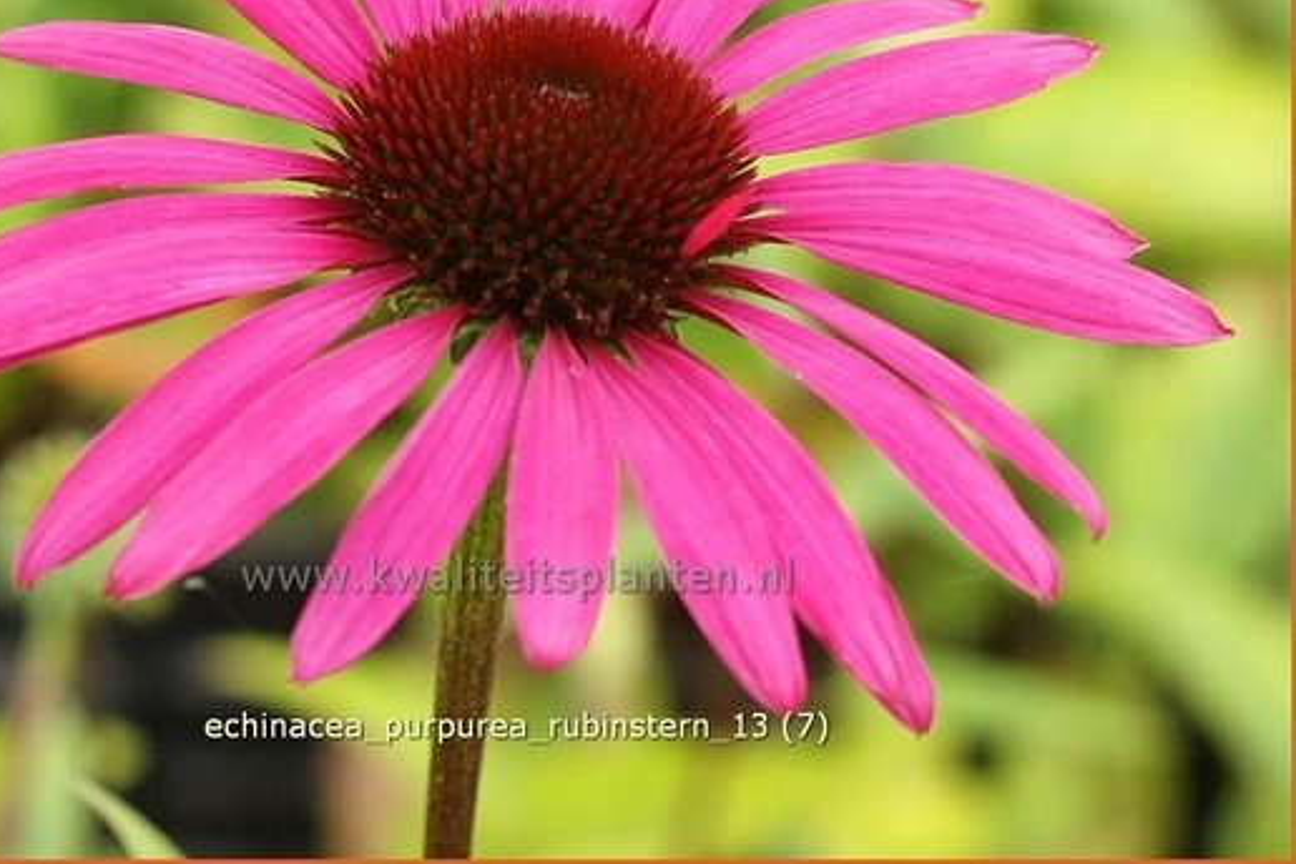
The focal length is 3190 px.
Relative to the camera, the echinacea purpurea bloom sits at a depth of 252 mm.
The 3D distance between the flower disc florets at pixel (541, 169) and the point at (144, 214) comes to 34 mm.
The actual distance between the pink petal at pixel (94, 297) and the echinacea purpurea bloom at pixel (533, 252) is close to 39 mm.
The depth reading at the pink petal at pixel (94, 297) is 230 mm.
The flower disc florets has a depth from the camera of 258 mm.
